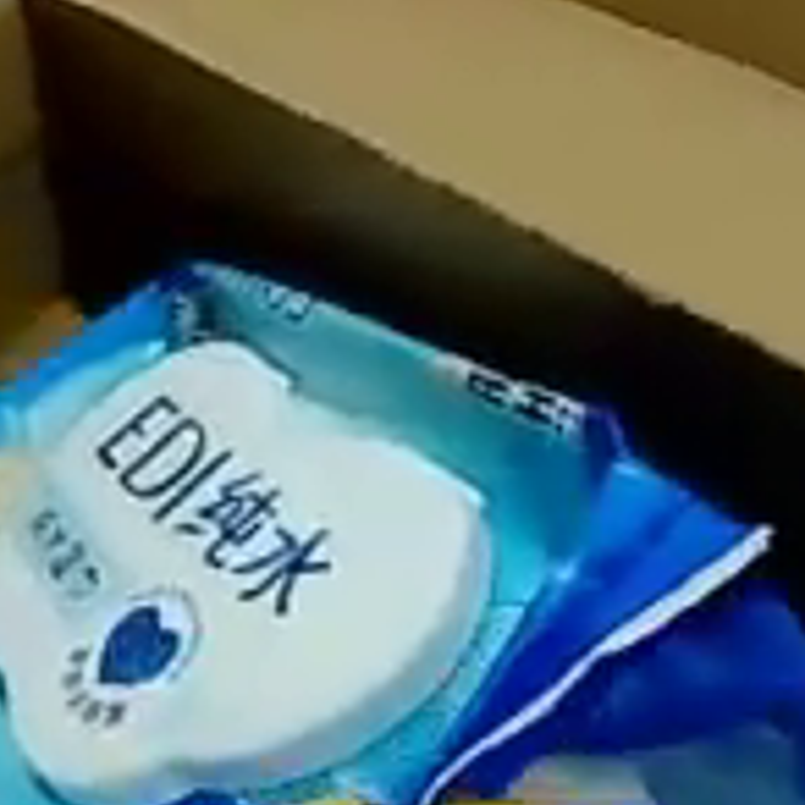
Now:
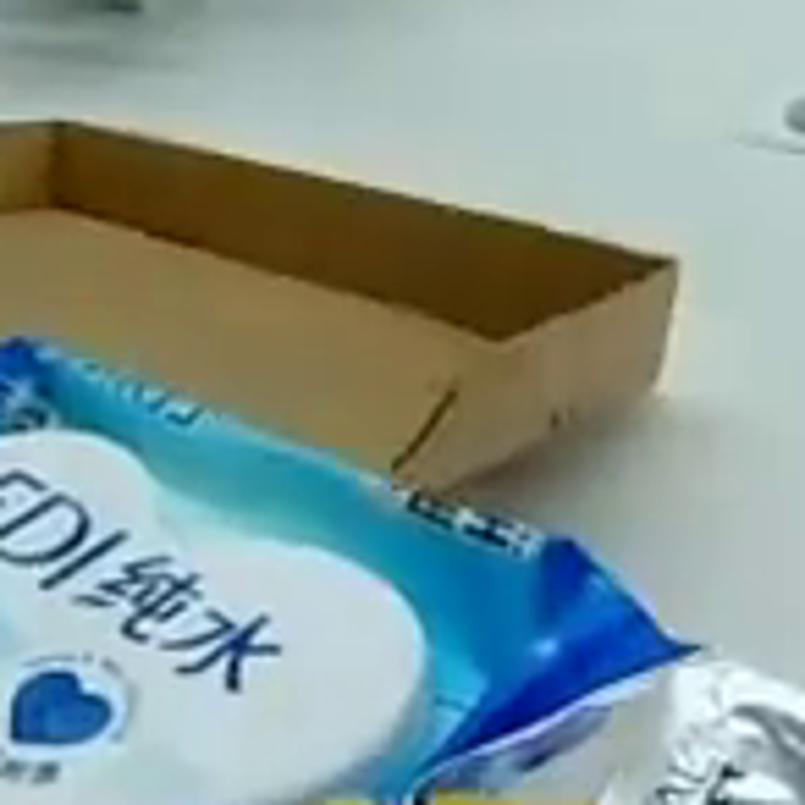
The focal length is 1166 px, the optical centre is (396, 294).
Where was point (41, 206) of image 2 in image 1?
out of view
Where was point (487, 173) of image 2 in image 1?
out of view
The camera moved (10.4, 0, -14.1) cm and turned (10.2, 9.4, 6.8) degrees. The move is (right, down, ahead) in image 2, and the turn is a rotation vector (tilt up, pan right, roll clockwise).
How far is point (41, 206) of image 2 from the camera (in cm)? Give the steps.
Same point in image 1: out of view, so can't triangulate
Estimated depth ≈ 50.3 cm
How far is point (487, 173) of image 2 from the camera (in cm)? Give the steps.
Same point in image 1: out of view, so can't triangulate
Estimated depth ≈ 50.1 cm
